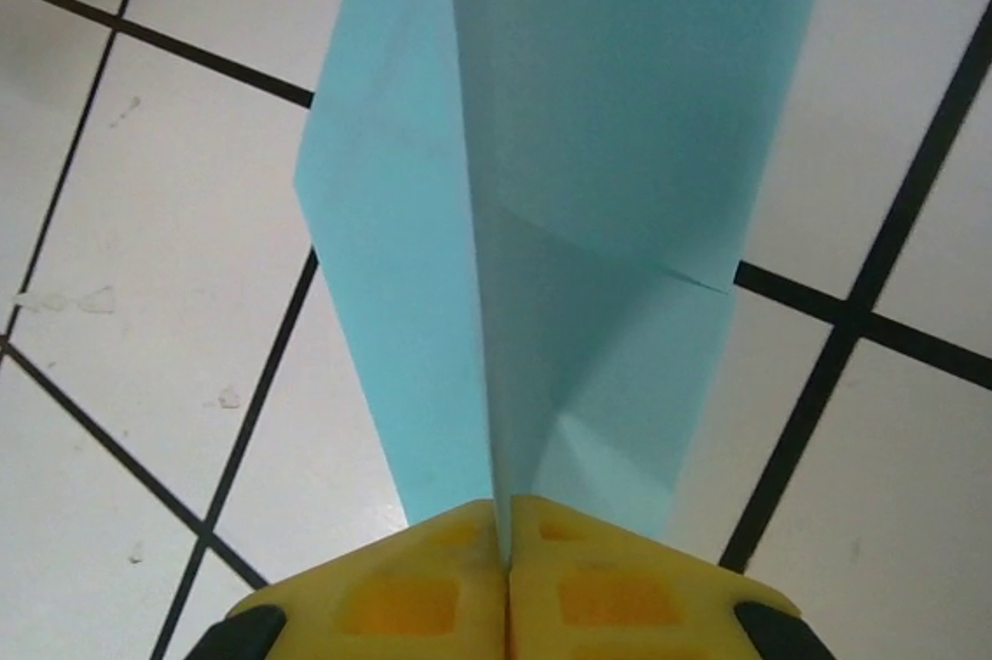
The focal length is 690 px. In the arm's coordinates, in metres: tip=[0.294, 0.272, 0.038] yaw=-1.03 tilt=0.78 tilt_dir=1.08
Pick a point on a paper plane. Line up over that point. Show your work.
Paper plane: at (613, 114)
Spot straight below the gripper: (575, 507)
Offset right in the picture: about 0.011 m
Offset up in the picture: about 0.067 m
Picture right, in the arm's axes = (cos(yaw), sin(yaw)) = (cos(-1.03), sin(-1.03)) = (0.515, -0.857)
Picture up, in the arm's axes = (-sin(yaw), cos(yaw)) = (0.857, 0.515)
Move = offset right * picture right + offset up * picture up = 0.011 * (0.515, -0.857) + 0.067 * (0.857, 0.515) = (0.063, 0.025) m
New position = tip + move = (0.294, 0.272) + (0.063, 0.025) = (0.357, 0.297) m
Length of the move = sqrt(0.063^2 + 0.025^2) = 0.068 m
Already lined up (within 0.02 m)? 0.068 >= 0.02, so no
